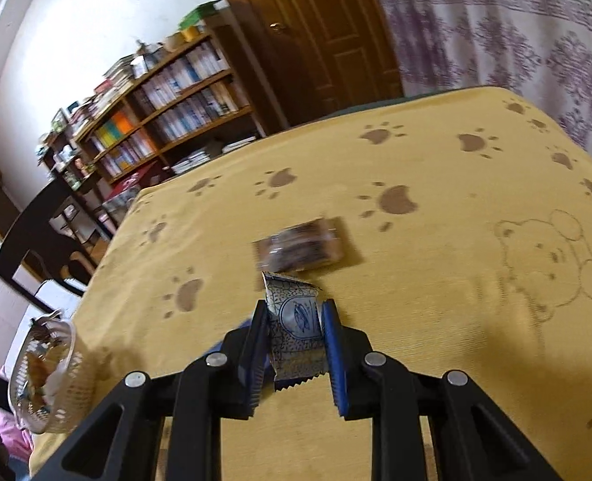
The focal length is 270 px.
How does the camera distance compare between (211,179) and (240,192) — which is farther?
(211,179)

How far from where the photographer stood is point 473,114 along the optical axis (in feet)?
0.983

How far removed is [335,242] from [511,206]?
0.177m

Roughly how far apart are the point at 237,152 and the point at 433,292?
414 mm

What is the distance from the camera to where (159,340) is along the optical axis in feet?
0.842

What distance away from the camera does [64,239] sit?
2.057ft

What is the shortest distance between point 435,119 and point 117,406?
0.428m

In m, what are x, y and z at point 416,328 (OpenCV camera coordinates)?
(0.085, 0.063, 0.172)

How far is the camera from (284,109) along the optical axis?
1586mm

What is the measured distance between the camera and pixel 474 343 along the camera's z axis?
0.145 metres

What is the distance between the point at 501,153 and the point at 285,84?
1514 mm

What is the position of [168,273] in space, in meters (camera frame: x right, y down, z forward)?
(-0.166, 0.043, 0.323)

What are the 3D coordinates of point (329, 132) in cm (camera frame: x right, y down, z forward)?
(5.2, -17.0, 40.1)

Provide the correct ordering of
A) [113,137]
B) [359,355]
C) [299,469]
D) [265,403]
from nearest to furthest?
[359,355], [299,469], [265,403], [113,137]

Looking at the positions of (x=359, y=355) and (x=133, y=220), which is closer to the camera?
(x=359, y=355)

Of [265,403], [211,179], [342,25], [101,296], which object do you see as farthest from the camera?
[342,25]

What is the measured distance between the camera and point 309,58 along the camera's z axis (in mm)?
1307

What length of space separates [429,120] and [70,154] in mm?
2998

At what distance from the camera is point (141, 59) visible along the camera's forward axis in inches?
47.63

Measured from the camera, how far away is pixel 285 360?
0.334 feet

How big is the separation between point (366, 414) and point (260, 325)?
0.050 metres

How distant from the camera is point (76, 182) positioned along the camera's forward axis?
6.963ft

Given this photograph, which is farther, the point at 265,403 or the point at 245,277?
the point at 245,277
